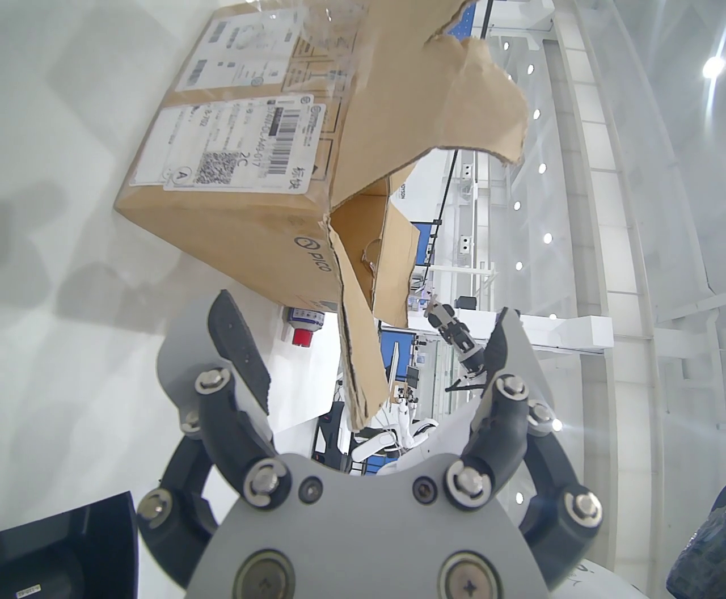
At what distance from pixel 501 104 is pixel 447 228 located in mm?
7140

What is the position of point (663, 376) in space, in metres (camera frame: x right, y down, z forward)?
(4.689, 1.241, 3.983)

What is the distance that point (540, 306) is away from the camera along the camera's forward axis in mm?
5731

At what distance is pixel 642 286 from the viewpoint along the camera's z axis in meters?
4.40

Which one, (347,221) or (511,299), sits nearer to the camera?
(347,221)

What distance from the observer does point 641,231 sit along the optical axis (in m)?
4.45

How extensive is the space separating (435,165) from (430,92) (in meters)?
2.91

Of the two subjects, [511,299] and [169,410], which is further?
[511,299]

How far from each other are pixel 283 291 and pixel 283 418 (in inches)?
11.67

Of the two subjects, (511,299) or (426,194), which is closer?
(426,194)

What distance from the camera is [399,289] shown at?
21.23 inches

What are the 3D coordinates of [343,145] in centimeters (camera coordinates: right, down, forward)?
(-1.8, -10.0, 17.3)

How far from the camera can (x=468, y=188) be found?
6777 millimetres

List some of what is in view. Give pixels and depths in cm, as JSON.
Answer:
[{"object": "box", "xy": [248, 169], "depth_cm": 17.9}]

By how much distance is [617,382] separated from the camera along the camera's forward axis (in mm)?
4266

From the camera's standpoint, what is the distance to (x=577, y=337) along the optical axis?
474.1 centimetres

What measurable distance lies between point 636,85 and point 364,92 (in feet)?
23.26

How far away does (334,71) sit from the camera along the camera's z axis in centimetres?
19.8
